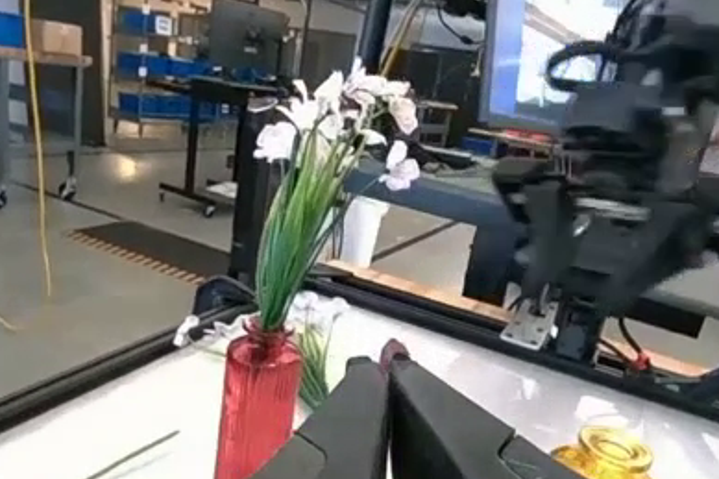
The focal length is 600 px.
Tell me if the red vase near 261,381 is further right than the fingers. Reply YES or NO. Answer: NO
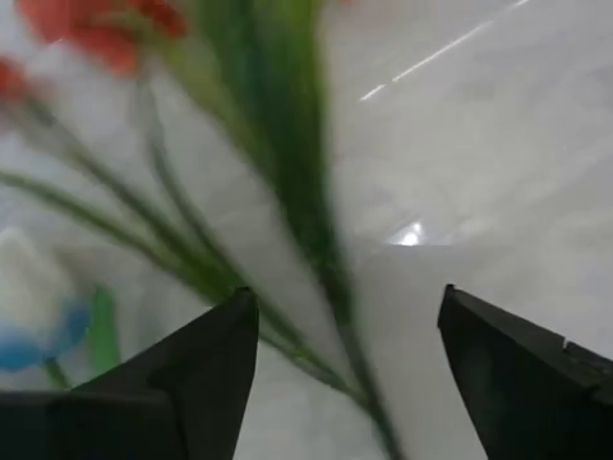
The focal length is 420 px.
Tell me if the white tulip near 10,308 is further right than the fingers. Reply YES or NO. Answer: NO
